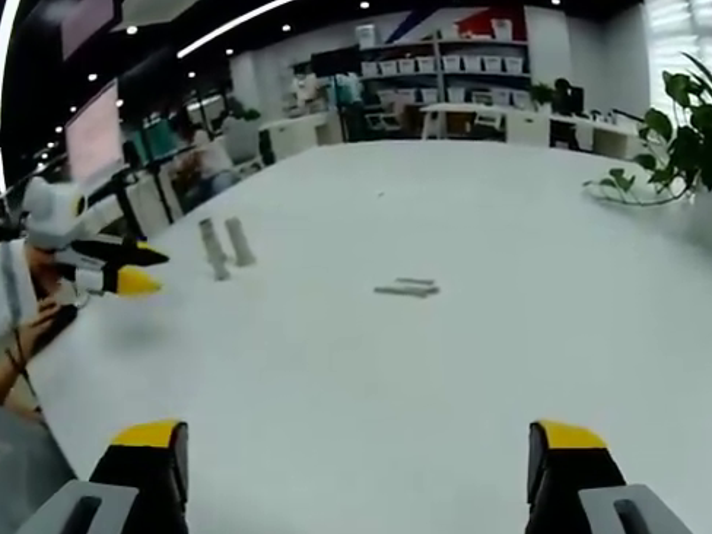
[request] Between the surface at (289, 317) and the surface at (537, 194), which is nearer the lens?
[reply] The surface at (289, 317).
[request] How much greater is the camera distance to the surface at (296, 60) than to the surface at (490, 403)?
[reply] 4604 mm.
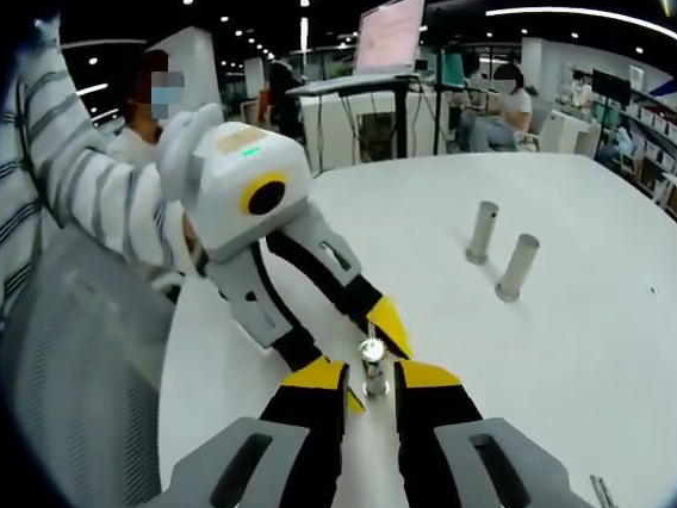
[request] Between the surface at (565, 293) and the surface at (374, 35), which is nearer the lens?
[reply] The surface at (565, 293).
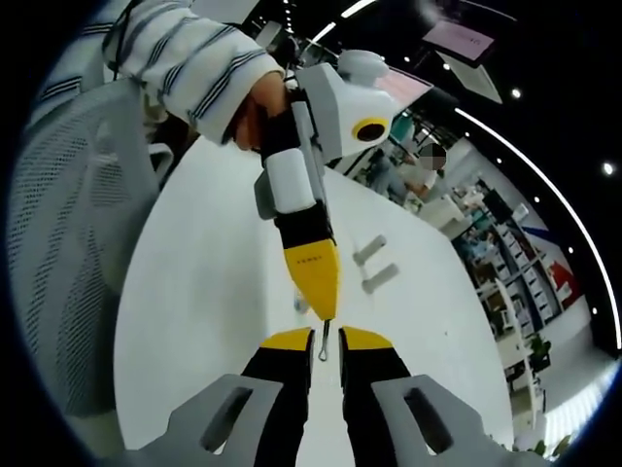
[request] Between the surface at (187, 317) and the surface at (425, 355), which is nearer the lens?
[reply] The surface at (187, 317).
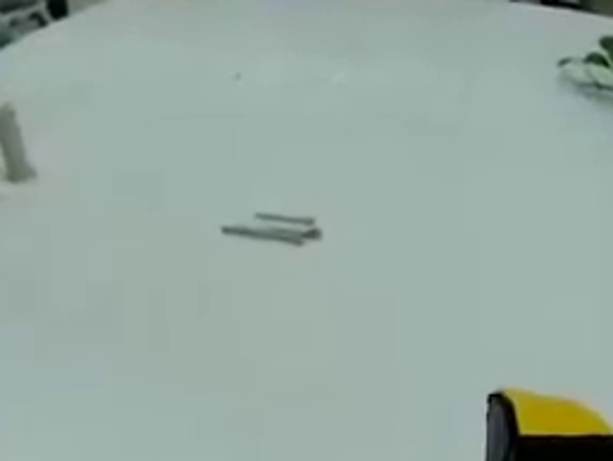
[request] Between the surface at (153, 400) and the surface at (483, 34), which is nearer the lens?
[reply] The surface at (153, 400).
